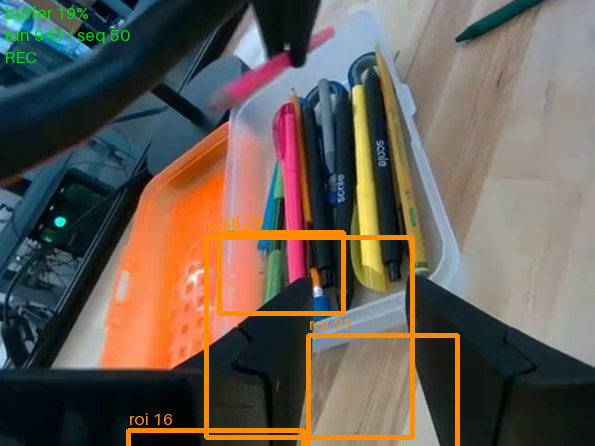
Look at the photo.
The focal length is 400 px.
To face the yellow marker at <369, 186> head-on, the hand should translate 0.5 in to the right and 0.0 in up.
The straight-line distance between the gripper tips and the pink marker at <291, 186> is 5.9 in.
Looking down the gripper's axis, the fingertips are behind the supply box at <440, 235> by 2.1 in.
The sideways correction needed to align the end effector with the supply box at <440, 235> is 1.4 in to the right.
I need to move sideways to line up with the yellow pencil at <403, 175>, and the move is 1.2 in to the right.
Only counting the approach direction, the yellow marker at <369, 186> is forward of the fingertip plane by 4.7 in.
